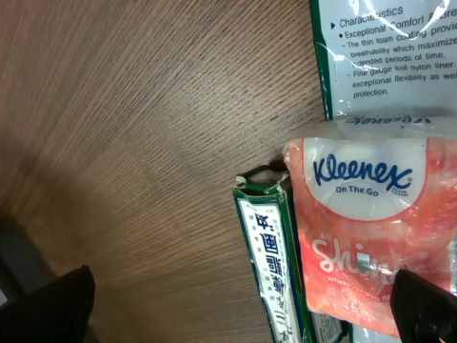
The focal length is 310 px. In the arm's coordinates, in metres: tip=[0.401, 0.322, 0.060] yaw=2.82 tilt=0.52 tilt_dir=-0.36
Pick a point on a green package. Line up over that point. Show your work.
Green package: at (263, 189)
Going straight down, the gripper lands at: (289, 225)
Offset right in the picture ≈ -0.013 m
Offset up in the picture ≈ 0.013 m
Picture right, in the arm's axes = (cos(yaw), sin(yaw)) = (cos(2.82), sin(2.82)) = (-0.949, 0.316)
Picture up, in the arm's axes = (-sin(yaw), cos(yaw)) = (-0.316, -0.949)
Move = offset right × picture right + offset up × picture up = -0.013 × (-0.949, 0.316) + 0.013 × (-0.316, -0.949) = (0.008, -0.016) m
Goal = tip + move = (0.401, 0.322) + (0.008, -0.016) = (0.409, 0.306) m
Length of the move = √(0.008² + (-0.016)²) = 0.018 m
Already lined up (within 0.02 m)? 0.018 < 0.02, so yes
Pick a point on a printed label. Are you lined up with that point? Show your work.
Printed label: at (365, 175)
Going straight down, the gripper lands at: (289, 225)
Offset right in the picture ≈ 0.027 m
Offset up in the picture ≈ 0.032 m
Picture right, in the arm's axes = (cos(yaw), sin(yaw)) = (cos(2.82), sin(2.82)) = (-0.949, 0.316)
Picture up, in the arm's axes = (-sin(yaw), cos(yaw)) = (-0.316, -0.949)
Move = offset right × picture right + offset up × picture up = 0.027 × (-0.949, 0.316) + 0.032 × (-0.316, -0.949) = (-0.036, -0.022) m
Goal = tip + move = (0.401, 0.322) + (-0.036, -0.022) = (0.365, 0.300) m
Length of the move = √((-0.036)² + (-0.022)²) = 0.042 m
Lined up (within 0.02 m)? 0.042 ≥ 0.02, so no
